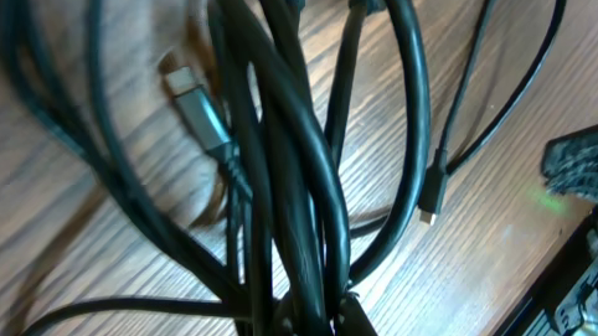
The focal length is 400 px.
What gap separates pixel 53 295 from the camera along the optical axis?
142 millimetres

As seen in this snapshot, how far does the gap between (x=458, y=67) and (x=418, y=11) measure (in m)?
0.042

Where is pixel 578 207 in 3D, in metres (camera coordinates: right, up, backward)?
(0.253, -0.036, -0.344)

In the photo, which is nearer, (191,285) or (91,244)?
(91,244)

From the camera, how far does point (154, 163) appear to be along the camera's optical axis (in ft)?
0.467

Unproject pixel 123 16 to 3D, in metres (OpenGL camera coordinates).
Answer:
(-0.051, 0.044, -0.121)

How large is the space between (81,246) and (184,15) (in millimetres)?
84

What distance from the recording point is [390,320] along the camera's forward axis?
0.841ft

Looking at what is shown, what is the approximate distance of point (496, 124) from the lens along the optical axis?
9.08 inches

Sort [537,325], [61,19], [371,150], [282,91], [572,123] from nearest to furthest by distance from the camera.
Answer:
[282,91]
[61,19]
[371,150]
[572,123]
[537,325]

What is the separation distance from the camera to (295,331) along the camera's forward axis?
0.074m

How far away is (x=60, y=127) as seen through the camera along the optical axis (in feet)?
0.407

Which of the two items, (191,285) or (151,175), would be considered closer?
(151,175)

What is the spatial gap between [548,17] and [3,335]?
0.292 metres

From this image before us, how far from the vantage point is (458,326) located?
31.1 cm

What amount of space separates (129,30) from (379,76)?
100mm

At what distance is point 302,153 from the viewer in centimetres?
7.7

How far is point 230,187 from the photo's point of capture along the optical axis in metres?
0.160

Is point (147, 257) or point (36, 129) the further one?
point (147, 257)

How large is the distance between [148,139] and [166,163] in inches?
0.42

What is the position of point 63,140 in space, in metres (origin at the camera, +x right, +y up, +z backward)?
(-0.070, 0.008, -0.126)

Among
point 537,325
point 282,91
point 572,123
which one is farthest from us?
point 537,325
